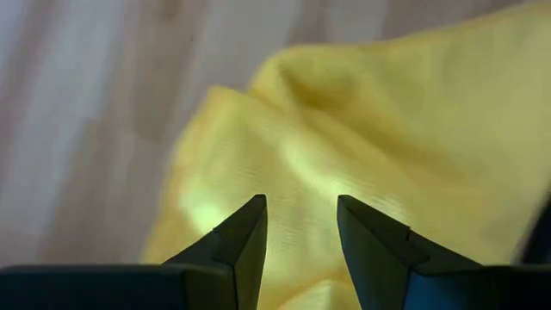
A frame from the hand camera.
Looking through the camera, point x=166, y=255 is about 16.0 centimeters away.
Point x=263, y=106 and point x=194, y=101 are 3.9 centimeters apart.
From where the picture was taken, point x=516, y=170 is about 17.0 centimeters away.
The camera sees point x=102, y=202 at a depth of 15.7 centimeters.
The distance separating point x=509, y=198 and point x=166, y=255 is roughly 21.1 centimeters.
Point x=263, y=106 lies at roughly 15.4 centimeters from the camera.
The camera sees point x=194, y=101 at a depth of 15.6 centimeters.
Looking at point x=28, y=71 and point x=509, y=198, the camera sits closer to point x=28, y=71.
